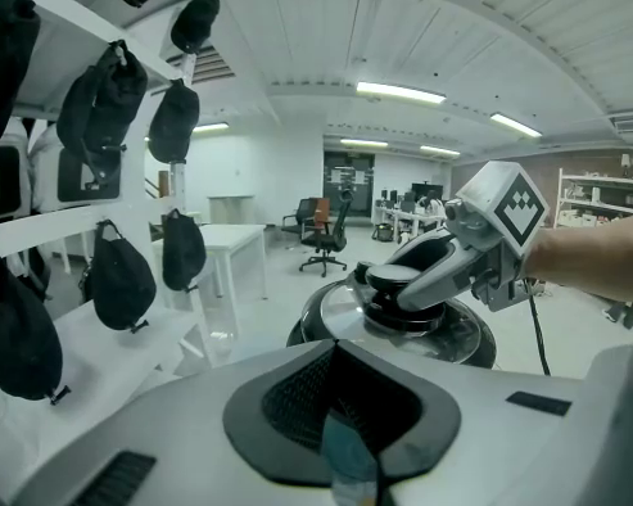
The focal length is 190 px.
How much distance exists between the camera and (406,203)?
391.2 cm

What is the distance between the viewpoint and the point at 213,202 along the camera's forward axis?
12.906 feet

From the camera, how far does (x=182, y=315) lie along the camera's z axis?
653 mm

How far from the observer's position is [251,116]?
12.146ft

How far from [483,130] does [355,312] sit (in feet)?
17.073

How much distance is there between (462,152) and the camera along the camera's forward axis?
400.3 cm

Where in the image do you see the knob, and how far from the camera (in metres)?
(388, 303), 0.209 metres

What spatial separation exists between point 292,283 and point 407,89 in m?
2.854

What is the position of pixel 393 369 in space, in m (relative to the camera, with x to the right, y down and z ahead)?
(0.030, 0.046, 0.067)

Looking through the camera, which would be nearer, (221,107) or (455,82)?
(455,82)

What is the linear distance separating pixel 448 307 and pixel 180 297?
2.757 feet

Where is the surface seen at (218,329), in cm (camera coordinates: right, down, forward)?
(-86.3, 67.5, 158.3)

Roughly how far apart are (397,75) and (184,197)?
319.4 cm

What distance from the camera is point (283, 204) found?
4192mm

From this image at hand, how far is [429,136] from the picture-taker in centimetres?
404.4

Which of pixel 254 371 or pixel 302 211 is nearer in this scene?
pixel 254 371

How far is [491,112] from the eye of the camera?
7.376ft

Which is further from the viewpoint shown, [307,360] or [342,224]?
[342,224]
